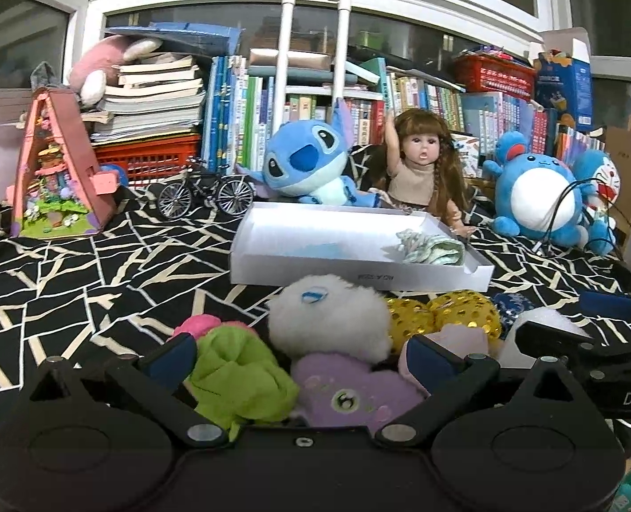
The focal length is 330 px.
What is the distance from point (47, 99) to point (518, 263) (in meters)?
0.761

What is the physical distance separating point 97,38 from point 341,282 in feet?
2.967

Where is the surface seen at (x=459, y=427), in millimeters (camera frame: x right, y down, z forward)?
(30, 35, 57)

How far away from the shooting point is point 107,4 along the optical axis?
1.790 ft

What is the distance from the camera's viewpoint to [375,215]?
53.5 centimetres

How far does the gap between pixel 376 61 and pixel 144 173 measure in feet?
1.693

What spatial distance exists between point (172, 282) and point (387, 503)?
0.326 meters

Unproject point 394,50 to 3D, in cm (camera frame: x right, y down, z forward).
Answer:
(23.5, -59.9, 81.5)

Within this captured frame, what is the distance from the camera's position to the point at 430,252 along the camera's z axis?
34.5cm

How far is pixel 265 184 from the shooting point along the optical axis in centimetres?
57.1

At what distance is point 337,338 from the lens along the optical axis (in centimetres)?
19.0

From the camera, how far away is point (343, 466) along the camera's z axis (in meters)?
0.051

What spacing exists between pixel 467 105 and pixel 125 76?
0.770 meters

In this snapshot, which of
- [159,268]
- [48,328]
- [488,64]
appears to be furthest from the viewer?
[488,64]

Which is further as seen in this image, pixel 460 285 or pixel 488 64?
pixel 488 64

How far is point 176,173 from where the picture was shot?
550 millimetres

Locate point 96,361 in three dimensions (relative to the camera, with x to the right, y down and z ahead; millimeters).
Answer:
(-162, 79, 199)

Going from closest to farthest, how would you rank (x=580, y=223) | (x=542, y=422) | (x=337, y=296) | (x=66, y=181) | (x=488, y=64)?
(x=542, y=422) → (x=337, y=296) → (x=66, y=181) → (x=580, y=223) → (x=488, y=64)

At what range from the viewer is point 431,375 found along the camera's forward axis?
0.108 meters

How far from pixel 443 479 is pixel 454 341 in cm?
15.5

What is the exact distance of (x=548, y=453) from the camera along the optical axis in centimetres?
4.4

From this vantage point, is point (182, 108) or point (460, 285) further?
point (182, 108)

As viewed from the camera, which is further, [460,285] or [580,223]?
[580,223]
